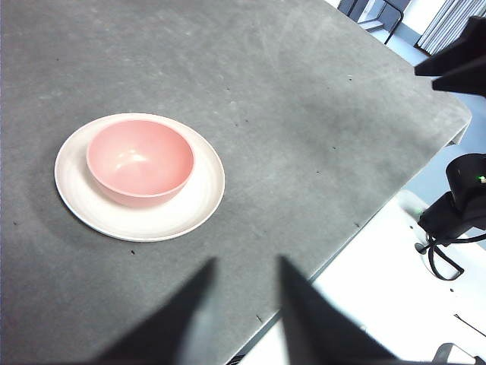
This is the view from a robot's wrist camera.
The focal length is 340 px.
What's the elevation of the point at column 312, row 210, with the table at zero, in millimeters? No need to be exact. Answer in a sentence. The point at column 312, row 210 is 0 mm above the table.
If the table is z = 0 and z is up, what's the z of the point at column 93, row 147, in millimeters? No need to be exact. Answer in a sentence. Relative to the table, the height of the point at column 93, row 147 is 35 mm.
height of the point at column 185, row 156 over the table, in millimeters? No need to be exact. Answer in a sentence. Measured up from the table, the point at column 185, row 156 is at 27 mm.
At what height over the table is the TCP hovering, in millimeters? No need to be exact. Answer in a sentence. The tool tip's height over the table is 262 mm.
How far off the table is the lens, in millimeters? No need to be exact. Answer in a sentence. The camera is 370 mm above the table.
